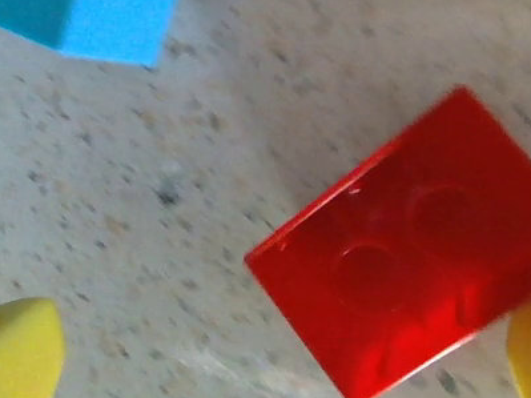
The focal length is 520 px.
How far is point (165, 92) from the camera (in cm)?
12.1
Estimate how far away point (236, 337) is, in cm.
11.9
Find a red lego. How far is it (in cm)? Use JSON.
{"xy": [447, 230], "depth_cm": 8.2}
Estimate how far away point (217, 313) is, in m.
0.120
